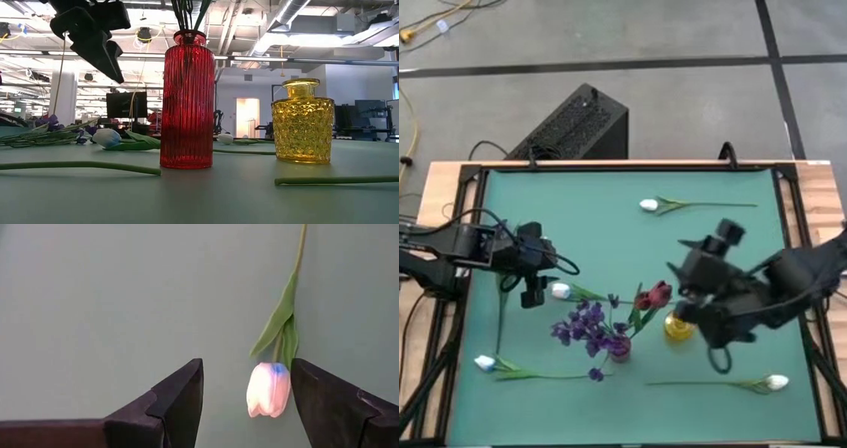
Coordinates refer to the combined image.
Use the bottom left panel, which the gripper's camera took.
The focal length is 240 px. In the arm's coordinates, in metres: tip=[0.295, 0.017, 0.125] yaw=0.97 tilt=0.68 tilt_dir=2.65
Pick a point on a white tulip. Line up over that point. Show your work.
White tulip: at (268, 389)
Where the gripper would land: (247, 389)
Offset right in the picture ≈ 0.017 m
Offset up in the picture ≈ 0.000 m
Picture right, in the arm's axes = (cos(yaw), sin(yaw)) = (cos(0.97), sin(0.97)) = (0.565, 0.825)
Picture up, in the arm's axes = (-sin(yaw), cos(yaw)) = (-0.825, 0.565)
Move = offset right · picture right + offset up · picture up = 0.017 · (0.565, 0.825) + 0.000 · (-0.825, 0.565) = (0.010, 0.014) m
Goal = tip + move = (0.295, 0.017) + (0.010, 0.014) = (0.305, 0.031) m
Length of the move = √(0.010² + 0.014²) = 0.017 m
Lined up already (within 0.02 m)? 0.017 < 0.02, so yes
